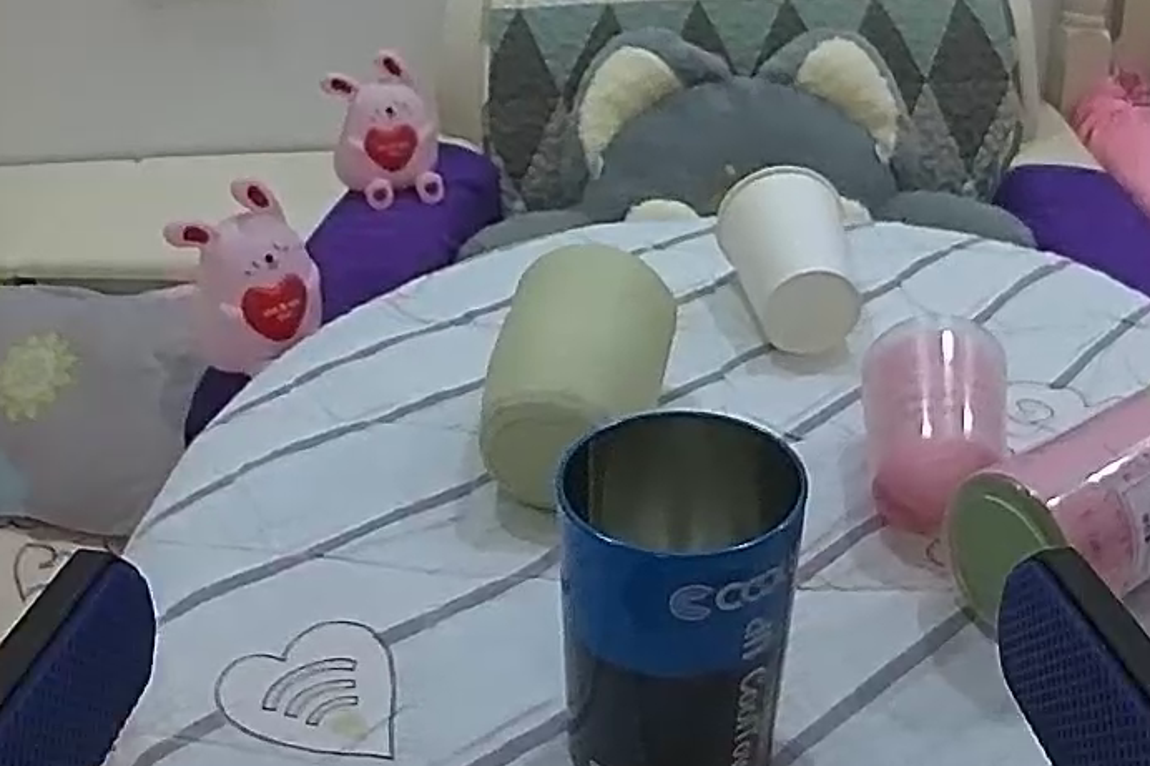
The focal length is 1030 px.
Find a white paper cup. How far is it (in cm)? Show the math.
Location: (780, 223)
Edge pixels: (737, 273), (848, 249)
Apparent size = √((848 - 737)² + (273 - 249)²) = 114 px
Physical size ≈ 5.8 cm
Depth = focal length · physical size / apparent size = 1030 · 5.8 / 114 = 52.4 cm
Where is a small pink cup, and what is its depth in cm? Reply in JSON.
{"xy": [928, 379], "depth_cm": 38.9}
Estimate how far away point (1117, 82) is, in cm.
128.3
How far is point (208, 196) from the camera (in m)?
1.447
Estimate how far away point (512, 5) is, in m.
1.244
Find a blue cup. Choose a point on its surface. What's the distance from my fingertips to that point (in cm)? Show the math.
Where the fingertips would meet: at (568, 530), depth ≈ 13.1 cm
Blue cup: at (678, 515), depth ≈ 29.0 cm
Forward = object depth - fingertip depth = 29.0 - 13.1 = 15.9 cm
Right of the fingertips ≈ 3.2 cm
Down from the fingertips ≈ 3.8 cm
Straight-line distance = √(forward² + right² + down²) = √(15.9² + 3.2² + 3.8²) = 16.7 cm
